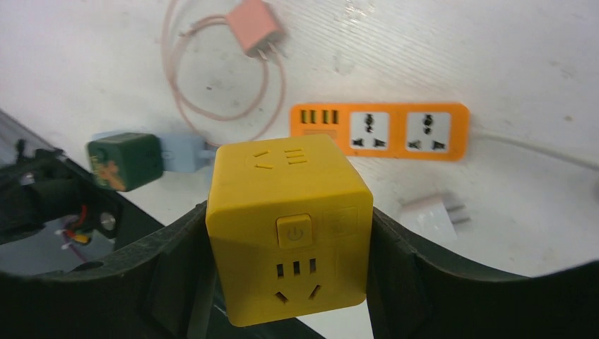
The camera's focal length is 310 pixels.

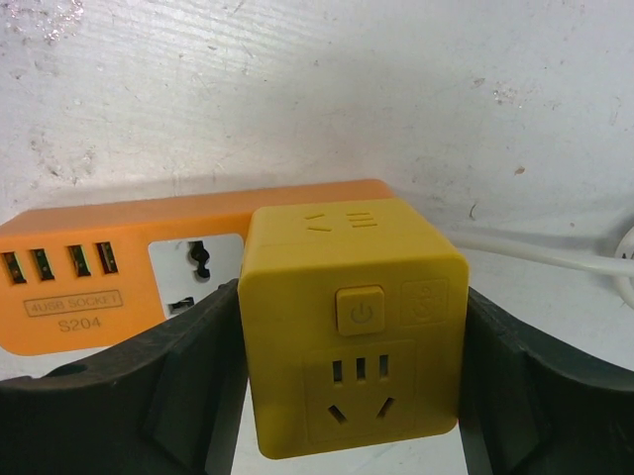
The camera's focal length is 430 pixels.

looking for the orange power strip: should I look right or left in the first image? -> right
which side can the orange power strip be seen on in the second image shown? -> left
